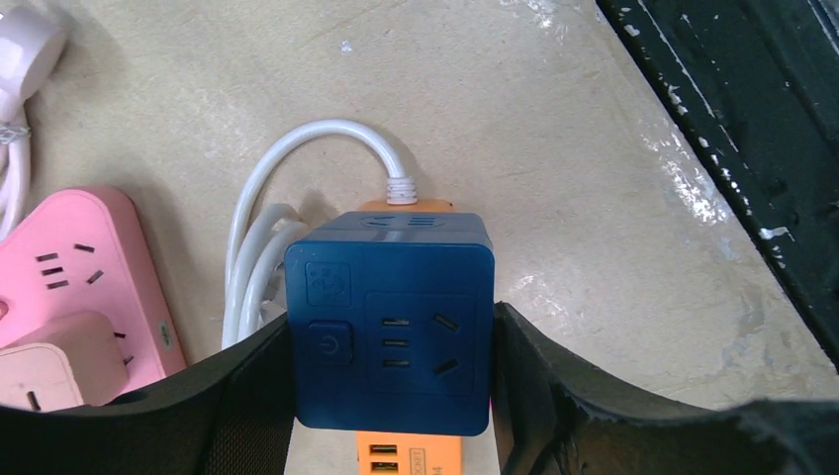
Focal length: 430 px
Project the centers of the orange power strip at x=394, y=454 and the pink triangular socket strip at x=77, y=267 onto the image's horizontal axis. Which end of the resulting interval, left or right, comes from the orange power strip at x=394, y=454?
Right.
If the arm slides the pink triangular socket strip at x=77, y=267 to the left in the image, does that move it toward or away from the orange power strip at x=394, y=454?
Away from.
